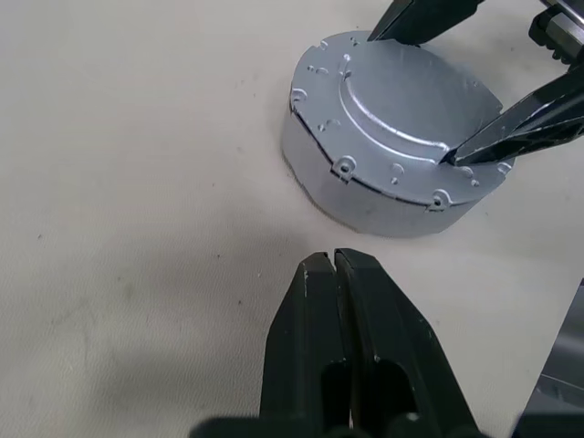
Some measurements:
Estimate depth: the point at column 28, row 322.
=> 11.0cm.
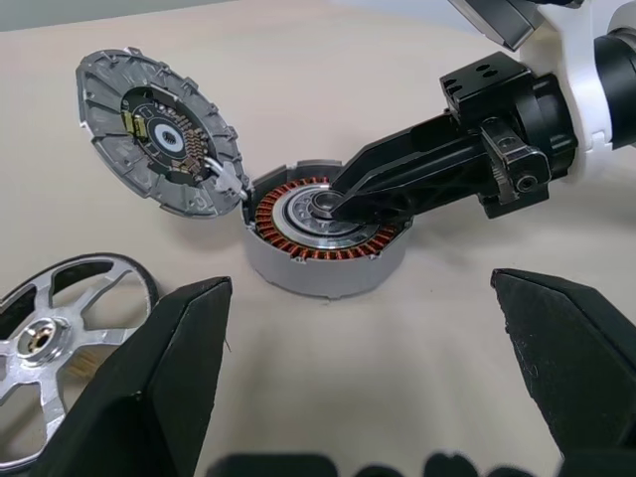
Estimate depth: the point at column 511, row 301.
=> 9.7cm.
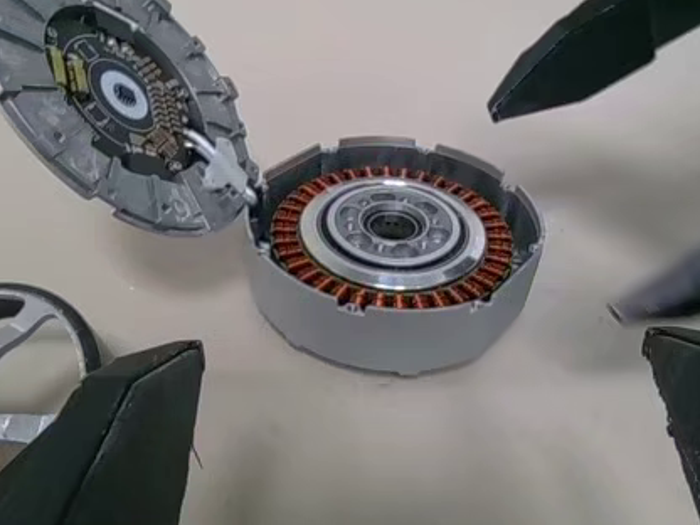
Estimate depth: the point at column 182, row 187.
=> 17.2cm.
